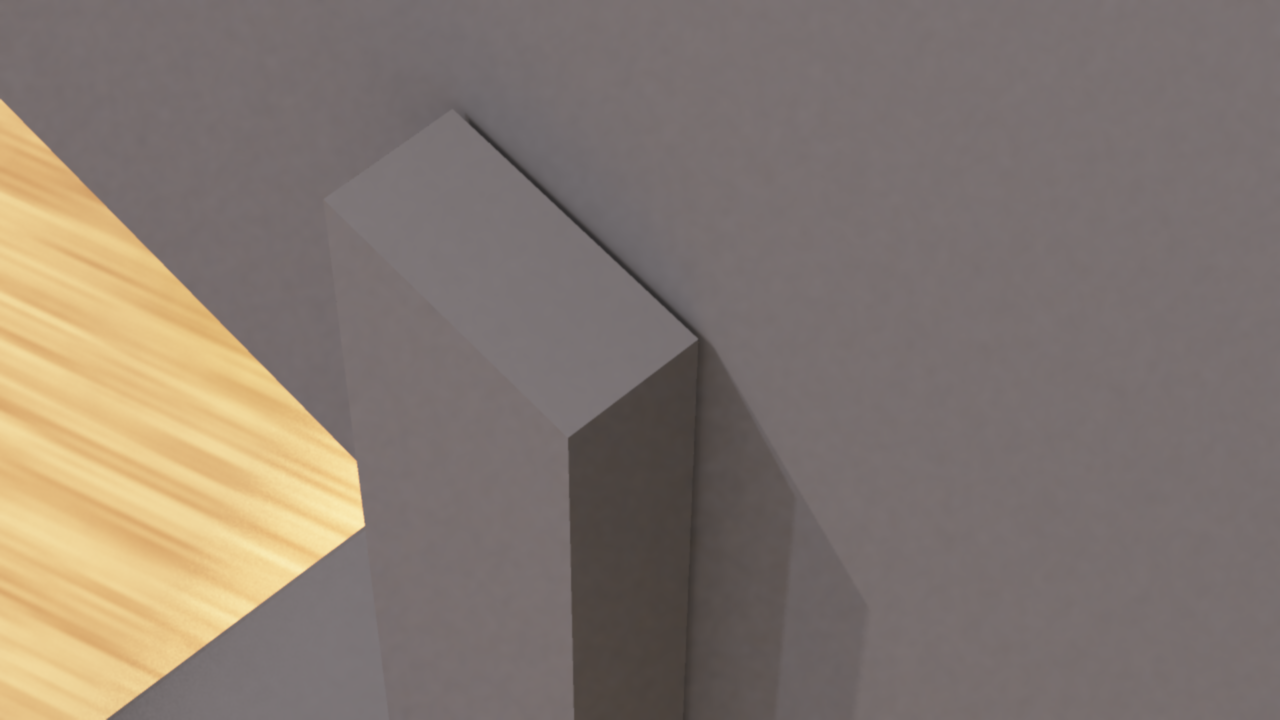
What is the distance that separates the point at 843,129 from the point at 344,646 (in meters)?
0.37

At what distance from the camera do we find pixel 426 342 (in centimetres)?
50.1

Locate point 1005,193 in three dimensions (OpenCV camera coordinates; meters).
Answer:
(0.043, -0.019, 0.394)

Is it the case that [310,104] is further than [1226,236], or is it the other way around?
[310,104]

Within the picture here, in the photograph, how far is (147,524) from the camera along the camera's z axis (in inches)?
31.12

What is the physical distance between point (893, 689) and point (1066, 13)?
17.4 centimetres

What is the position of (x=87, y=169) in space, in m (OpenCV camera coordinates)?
(-0.112, -0.039, 0.686)

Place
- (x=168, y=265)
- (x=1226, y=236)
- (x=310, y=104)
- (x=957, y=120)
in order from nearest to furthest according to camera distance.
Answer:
(x=1226, y=236), (x=957, y=120), (x=310, y=104), (x=168, y=265)

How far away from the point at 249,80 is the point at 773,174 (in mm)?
163

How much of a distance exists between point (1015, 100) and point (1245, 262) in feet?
0.11

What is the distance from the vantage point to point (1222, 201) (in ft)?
1.18

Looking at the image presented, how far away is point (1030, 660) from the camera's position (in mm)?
466

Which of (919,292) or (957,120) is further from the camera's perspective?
(919,292)

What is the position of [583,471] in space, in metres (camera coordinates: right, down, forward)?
(-0.008, 0.016, 0.490)

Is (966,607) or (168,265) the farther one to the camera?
(168,265)

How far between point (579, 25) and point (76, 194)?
0.40 metres

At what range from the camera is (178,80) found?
60.7cm

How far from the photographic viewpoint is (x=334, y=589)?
77.0 cm

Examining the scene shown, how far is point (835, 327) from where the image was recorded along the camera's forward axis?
1.484 ft

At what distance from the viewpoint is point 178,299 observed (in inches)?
32.44

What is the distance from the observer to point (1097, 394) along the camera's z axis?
15.97 inches

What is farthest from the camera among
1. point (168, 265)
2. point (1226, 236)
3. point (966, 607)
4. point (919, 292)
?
point (168, 265)

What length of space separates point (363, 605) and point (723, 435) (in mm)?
277
